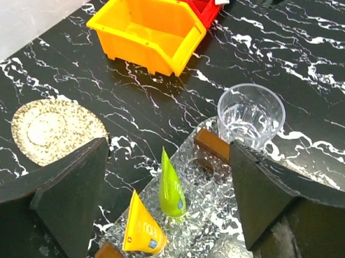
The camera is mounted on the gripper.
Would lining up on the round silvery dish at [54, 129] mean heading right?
No.
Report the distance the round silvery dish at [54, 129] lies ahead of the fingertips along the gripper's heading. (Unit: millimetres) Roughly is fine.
Roughly 183 mm.
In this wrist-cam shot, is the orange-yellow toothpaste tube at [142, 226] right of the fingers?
No.
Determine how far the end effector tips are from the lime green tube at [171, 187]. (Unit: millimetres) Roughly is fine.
Roughly 111 mm.
